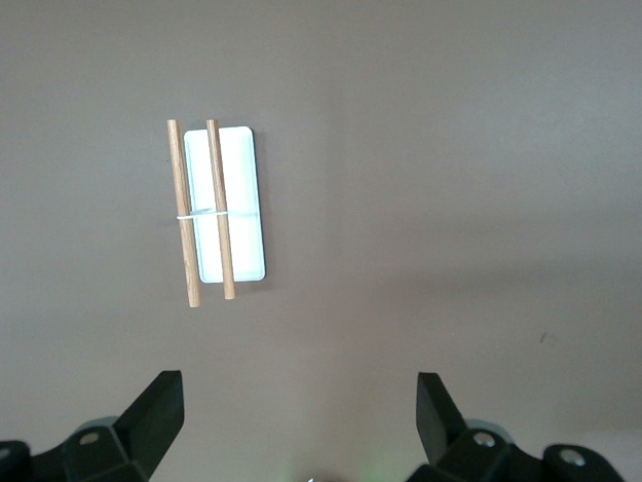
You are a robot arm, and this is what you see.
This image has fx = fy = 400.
what's the real distance the spot at pixel (628, 373) to the spot at pixel (409, 429)
[inches] Round it.
Answer:
around 15 inches
how far is it the spot at pixel (79, 146) to the spot at pixel (453, 303)
[inches] Round it.
Answer:
around 26 inches
What is the distance between the camera and the spot at pixel (453, 303)? [inches] Round it.
Answer:
around 25 inches
What's the distance to the spot at pixel (310, 74) from the camera position? [inches] Round it.
Answer:
around 24 inches
Find the distance between the spot at pixel (42, 73) and the spot at pixel (417, 343). [inches] Round it.
Answer:
around 29 inches
what depth is the spot at pixel (628, 373) at
[inches] Round it.
Answer:
around 25 inches
